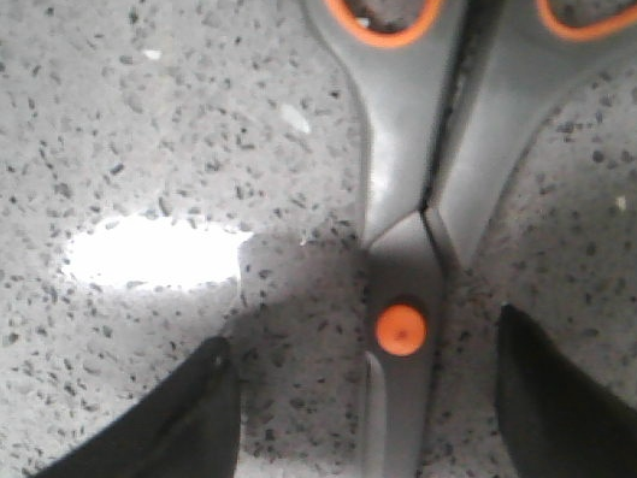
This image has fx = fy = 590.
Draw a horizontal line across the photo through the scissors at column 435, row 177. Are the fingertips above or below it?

below

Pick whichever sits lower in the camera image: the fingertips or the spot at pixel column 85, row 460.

the spot at pixel column 85, row 460

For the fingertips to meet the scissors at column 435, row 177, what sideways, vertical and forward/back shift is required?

right: 1.1 centimeters, up: 3.8 centimeters and forward: 1.0 centimeters

